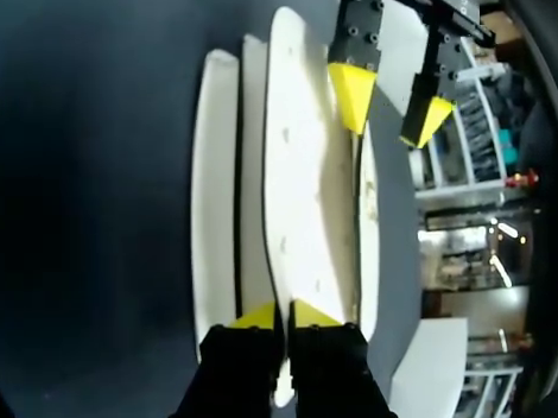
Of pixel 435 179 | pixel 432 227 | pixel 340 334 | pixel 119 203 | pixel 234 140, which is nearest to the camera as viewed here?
pixel 340 334

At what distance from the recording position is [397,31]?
32.6 centimetres

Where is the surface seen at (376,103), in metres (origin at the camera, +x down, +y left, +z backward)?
(-0.204, -0.190, -0.436)

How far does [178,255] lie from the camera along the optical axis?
11.9 centimetres

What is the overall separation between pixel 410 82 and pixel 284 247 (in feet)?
1.741

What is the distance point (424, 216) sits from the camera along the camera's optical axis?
8.508 ft

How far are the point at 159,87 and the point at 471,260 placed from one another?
416.0cm

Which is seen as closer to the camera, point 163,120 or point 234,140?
point 163,120

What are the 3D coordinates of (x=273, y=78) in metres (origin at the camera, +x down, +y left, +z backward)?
(-0.063, 0.003, -0.111)

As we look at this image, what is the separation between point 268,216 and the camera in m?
0.103

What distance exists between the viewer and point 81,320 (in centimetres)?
7.5

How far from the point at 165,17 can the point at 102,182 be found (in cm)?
11.5

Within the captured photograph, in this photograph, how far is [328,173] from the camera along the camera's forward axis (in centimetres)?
14.5

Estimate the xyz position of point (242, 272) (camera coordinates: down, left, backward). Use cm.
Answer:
(3.5, 2.0, -13.5)

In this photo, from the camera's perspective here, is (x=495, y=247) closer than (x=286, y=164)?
No

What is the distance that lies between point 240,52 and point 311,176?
0.118m

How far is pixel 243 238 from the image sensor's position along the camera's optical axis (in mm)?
138

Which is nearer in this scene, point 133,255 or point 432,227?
point 133,255

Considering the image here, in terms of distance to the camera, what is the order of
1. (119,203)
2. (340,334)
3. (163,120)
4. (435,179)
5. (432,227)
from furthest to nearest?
(432,227), (435,179), (163,120), (119,203), (340,334)

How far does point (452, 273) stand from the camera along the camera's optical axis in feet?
10.393

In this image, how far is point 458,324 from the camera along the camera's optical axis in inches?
19.50

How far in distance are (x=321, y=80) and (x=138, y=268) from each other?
154 millimetres

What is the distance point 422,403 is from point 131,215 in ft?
1.792
